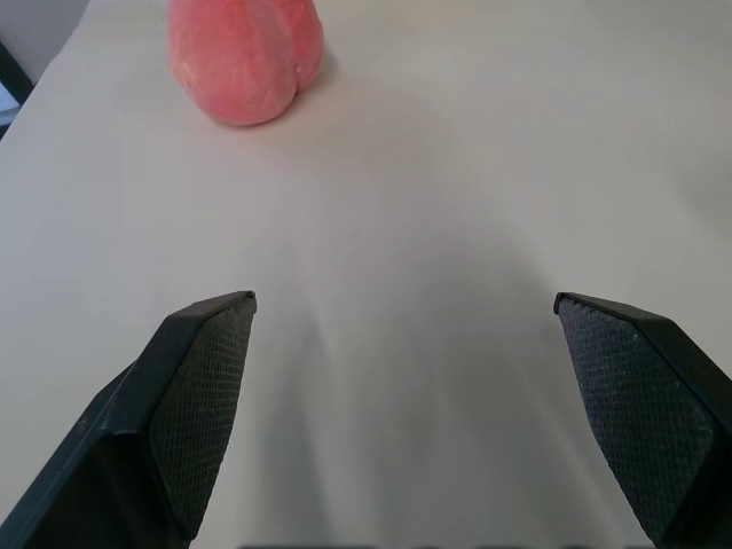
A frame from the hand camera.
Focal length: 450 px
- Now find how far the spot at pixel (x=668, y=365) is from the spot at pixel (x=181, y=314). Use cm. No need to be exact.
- From the spot at pixel (x=181, y=314) to the spot at pixel (x=668, y=365) it is 8cm.
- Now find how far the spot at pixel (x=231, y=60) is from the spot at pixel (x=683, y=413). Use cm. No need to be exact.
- From the spot at pixel (x=683, y=413) to the spot at pixel (x=231, y=60) it is 19cm.
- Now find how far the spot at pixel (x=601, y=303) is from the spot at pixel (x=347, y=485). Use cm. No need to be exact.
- From the spot at pixel (x=347, y=485) to the spot at pixel (x=601, y=303) it is 7cm.
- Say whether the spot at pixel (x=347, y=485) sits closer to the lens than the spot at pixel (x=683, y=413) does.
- No.
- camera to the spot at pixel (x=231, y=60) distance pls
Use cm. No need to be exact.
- The spot at pixel (x=231, y=60) lies at roughly 19cm from the camera.
